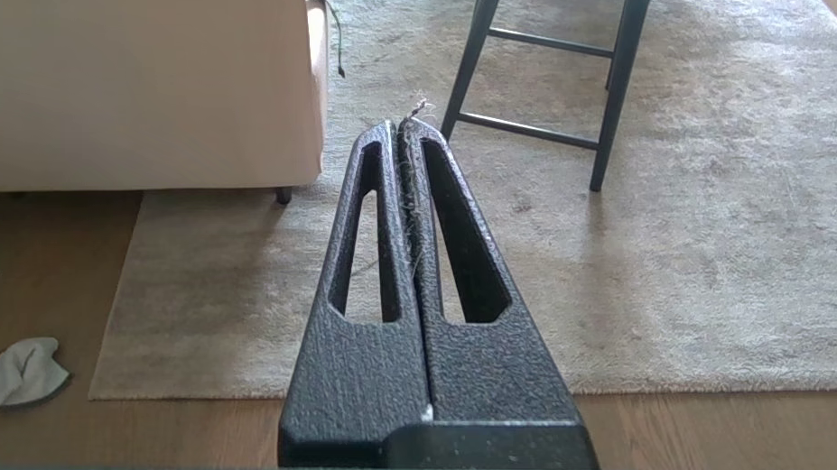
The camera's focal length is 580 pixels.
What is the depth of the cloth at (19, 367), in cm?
111.2
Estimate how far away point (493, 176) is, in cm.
138.9
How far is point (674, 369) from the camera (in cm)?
108.9
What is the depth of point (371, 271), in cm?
121.2
